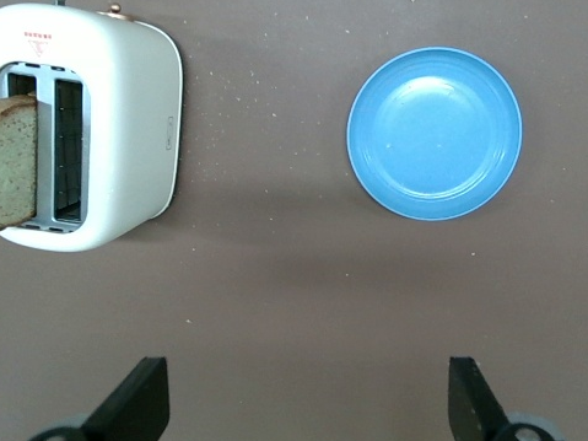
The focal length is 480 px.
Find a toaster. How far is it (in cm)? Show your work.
Pixel: (103, 71)
Edge pixels: (79, 9), (79, 249)
Span in the image = 249 - 9 = 240 px
Real span ≈ 21.4 cm
Distance = focal length · real span / span in the image = 480 · 21.4 / 240 = 42.8 cm
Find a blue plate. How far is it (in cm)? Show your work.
Pixel: (436, 119)
Edge pixels: (348, 134), (521, 134)
Span in the image = 521 - 348 = 173 px
Real span ≈ 19.7 cm
Distance = focal length · real span / span in the image = 480 · 19.7 / 173 = 54.7 cm
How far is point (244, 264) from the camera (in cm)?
60.9
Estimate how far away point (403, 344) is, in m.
0.62
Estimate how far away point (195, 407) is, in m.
0.66
